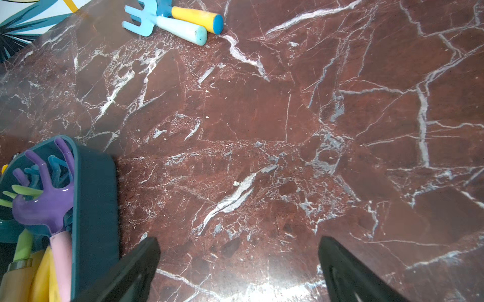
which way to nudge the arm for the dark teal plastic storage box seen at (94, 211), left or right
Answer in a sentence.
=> Compared with the jaws, the dark teal plastic storage box seen at (94, 211) is off to the left.
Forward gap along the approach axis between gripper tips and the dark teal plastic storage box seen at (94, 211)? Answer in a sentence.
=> Along the tool axis, the dark teal plastic storage box seen at (94, 211) sits beyond the tool tip by 95 mm.
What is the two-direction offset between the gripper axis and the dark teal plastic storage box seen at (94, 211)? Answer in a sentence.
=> In gripper coordinates, pointing the fingers straight at the dark teal plastic storage box seen at (94, 211) calls for a shift of 181 mm left and 74 mm down.
